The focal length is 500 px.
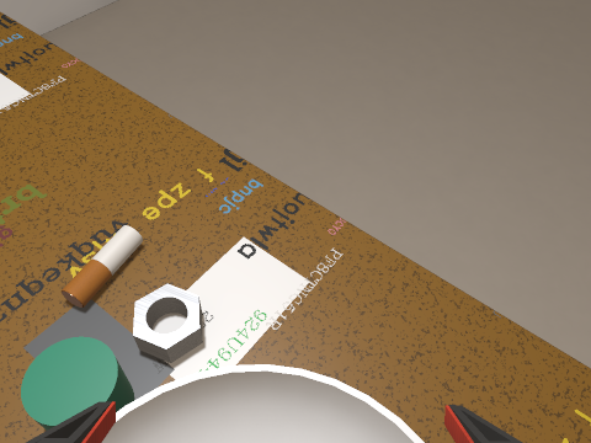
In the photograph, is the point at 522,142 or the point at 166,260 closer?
the point at 166,260

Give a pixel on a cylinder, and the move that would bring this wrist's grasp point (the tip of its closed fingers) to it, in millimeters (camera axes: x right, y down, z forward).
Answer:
(73,380), offset (-89, 10, 62)

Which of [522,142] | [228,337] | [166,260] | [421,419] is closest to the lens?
[421,419]

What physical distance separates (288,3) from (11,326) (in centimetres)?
200.3

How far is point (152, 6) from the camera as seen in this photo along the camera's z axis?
6.367 ft

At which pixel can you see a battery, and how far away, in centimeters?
(102, 266), 27.0 centimeters

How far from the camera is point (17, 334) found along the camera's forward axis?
0.26 metres

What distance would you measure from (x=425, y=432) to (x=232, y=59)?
1.68m

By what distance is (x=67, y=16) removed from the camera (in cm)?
181.3

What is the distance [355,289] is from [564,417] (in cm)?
12.2

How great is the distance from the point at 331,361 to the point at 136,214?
150mm

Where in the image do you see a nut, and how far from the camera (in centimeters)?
[164,307], 26.3 centimeters

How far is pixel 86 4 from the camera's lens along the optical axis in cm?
185.1

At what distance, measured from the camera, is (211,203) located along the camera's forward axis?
319 millimetres

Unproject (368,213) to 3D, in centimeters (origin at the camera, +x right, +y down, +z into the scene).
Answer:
(19.9, -2.2, 134.4)

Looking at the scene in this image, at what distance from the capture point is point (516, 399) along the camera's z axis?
0.25m

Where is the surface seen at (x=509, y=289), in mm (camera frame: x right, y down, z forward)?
(528, 169, 1215)

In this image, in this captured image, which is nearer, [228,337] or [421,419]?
[421,419]

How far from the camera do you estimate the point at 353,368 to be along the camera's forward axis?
25.5 centimetres

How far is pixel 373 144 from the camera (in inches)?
59.75
